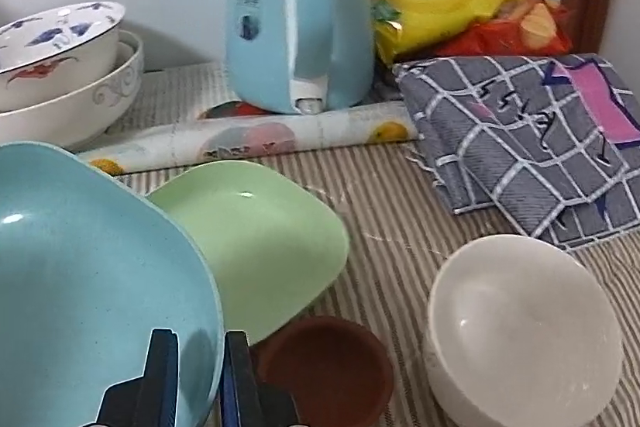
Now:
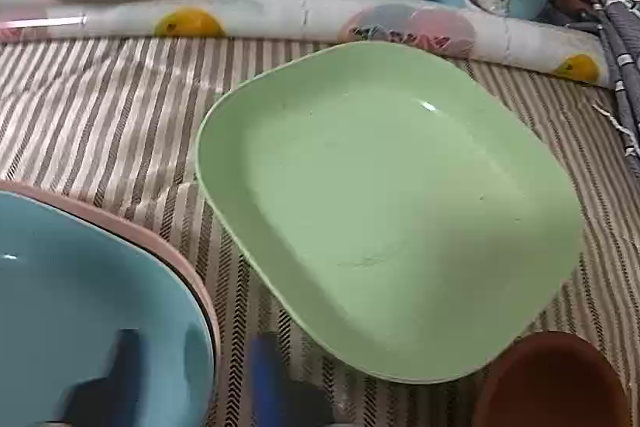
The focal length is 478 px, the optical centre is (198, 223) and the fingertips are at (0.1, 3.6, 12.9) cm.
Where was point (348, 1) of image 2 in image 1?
[203, 131]
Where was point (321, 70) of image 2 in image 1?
[177, 189]
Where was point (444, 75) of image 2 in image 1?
[257, 173]
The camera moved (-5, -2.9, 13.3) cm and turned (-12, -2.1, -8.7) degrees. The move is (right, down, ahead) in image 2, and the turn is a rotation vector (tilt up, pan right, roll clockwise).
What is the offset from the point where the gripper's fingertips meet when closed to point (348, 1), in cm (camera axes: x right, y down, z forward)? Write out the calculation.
In image 1: (203, 131)
Lens distortion: too large to triangulate
Depth by eye ≈ 23.3 cm
Right of the camera ≈ 8.2 cm
Down from the camera ≈ -12.2 cm
Offset = (right, down, depth) - fingertips = (8.2, -12.2, 23.3) - (0.1, 3.6, 12.9) = (8.1, -15.8, 10.4) cm
Between the fingers? no
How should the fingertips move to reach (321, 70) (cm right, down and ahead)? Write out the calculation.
In image 1: (177, 189)
Lens distortion: too large to triangulate
Depth by eye ≈ 20.4 cm
Right of the camera ≈ 5.6 cm
Down from the camera ≈ -6.9 cm
Offset = (right, down, depth) - fingertips = (5.6, -6.9, 20.4) - (0.1, 3.6, 12.9) = (5.5, -10.5, 7.5) cm
Between the fingers? no
